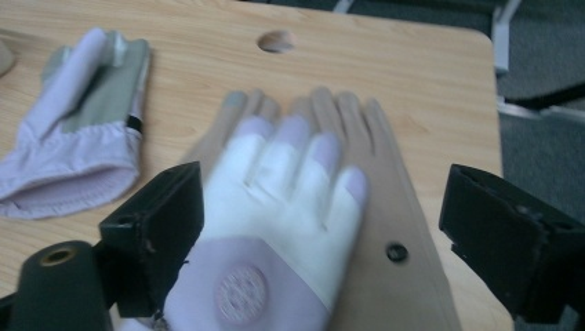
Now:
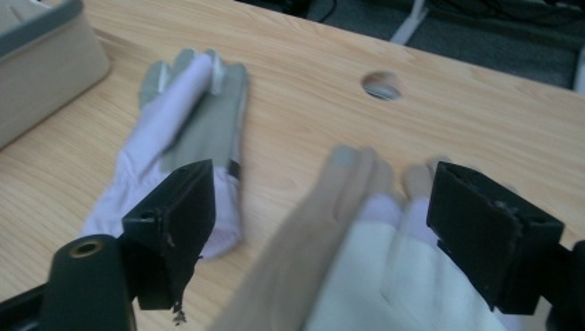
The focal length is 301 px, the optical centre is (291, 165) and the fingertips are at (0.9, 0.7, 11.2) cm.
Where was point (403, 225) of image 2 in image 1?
[270, 134]
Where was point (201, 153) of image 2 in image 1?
[101, 114]
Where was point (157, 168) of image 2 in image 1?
[59, 131]
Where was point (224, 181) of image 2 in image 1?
[121, 131]
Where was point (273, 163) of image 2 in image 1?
[175, 117]
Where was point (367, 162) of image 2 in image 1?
[254, 100]
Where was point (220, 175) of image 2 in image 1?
[117, 127]
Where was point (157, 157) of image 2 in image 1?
[58, 122]
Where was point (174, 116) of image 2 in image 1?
[72, 86]
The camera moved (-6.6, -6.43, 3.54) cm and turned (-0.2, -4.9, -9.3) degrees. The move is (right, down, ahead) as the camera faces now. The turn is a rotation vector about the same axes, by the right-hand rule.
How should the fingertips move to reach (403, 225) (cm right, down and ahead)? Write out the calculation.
Match in image 1: (270, 134)
Lens distortion: small
Corrected for the turn = (270, 134) rotated by (0.2, 4.9, 9.3) degrees = (301, 132)
Parallax in x = 301 - 403 = -102 px
Pixels from centre = 301 - 291 = 10 px
Depth = (focal length × move right - pixels from centre × move ahead) / parallax = (301 × (-6.6) - 10 × 3.54) / (-102) = (-1986.6 - 35.4) / (-102) = -2022 / (-102) = 19.8 cm
Right of the camera = (x - centre x) × depth / focal length = (403 - 291) × 19.8 / 301 = 7.4 cm
Down from the camera = (y - centre y) × depth / focal length = (225 - 165) × 19.8 / 301 = 3.9 cm
From the fingertips = (right, down, depth) - fingertips = (7.4, 3.9, 19.8) - (0.9, 0.7, 11.2) = (6.5, 3.2, 8.6) cm
Is that point where the fingertips would close? no
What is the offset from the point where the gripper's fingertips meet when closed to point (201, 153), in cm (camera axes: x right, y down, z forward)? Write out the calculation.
Match in image 1: (101, 114)
Lens distortion: small
Corrected for the turn = (101, 114) rotated by (0.2, 4.9, 9.3) degrees = (145, 89)
Parallax in y = 89 - 153 = -64 px
Pixels from centre = 89 - 165 = -76 px
Depth = (focal length × move down - pixels from centre × move ahead) / parallax = (301 × (-6.43) - (-76) × 3.54) / (-64) = (-1935.43 - (-269.04)) / (-64) = -1666.39 / (-64) = 26.0 cm
Right of the camera = (x - centre x) × depth / focal length = (201 - 291) × 26.0 / 301 = -7.8 cm
Down from the camera = (y - centre y) × depth / focal length = (153 - 165) × 26.0 / 301 = -1.0 cm
From the fingertips = (right, down, depth) - fingertips = (-7.8, -1.0, 26.0) - (0.9, 0.7, 11.2) = (-8.7, -1.7, 14.8) cm
Is that point where the fingertips would close? no
